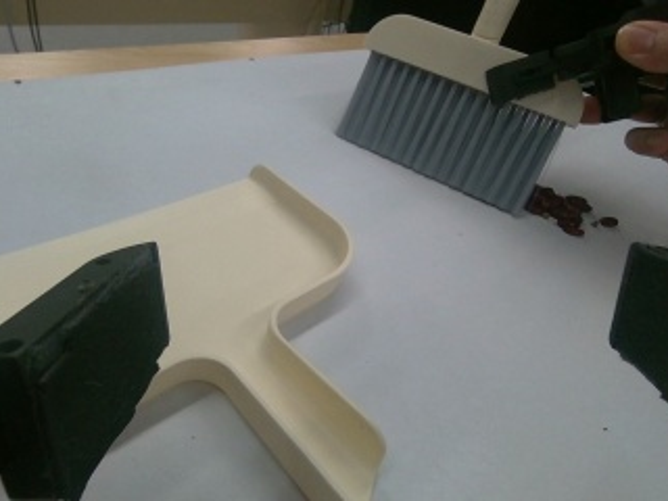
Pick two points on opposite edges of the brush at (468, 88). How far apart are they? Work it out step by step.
Real size: about 14.9 cm
Endpoints: (366, 43), (561, 130)
Size in the image = sqrt((561 - 366)^2 + (130 - 43)^2) = 214 px
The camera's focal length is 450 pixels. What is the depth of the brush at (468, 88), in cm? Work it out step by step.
Distance from the camera = focal length * real size / size in the image = 450 * 14.9 / 214 = 31.3 cm
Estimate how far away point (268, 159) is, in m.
0.311
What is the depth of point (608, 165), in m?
0.421
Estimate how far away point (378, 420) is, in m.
0.179
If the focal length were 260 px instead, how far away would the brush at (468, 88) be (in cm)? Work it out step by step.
Distance from the camera = focal length * real size / size in the image = 260 * 14.9 / 214 = 18.1 cm
